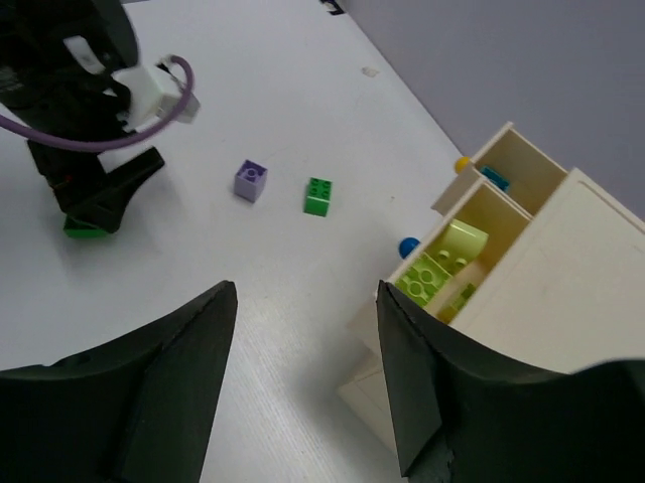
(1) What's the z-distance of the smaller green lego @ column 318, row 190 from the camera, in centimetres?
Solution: 53.9 centimetres.
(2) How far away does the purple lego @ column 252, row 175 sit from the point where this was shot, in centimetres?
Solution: 51.3 centimetres.
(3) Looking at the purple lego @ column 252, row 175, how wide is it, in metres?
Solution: 0.038 metres.
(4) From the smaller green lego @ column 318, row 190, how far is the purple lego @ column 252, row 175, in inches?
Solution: 3.6 inches.
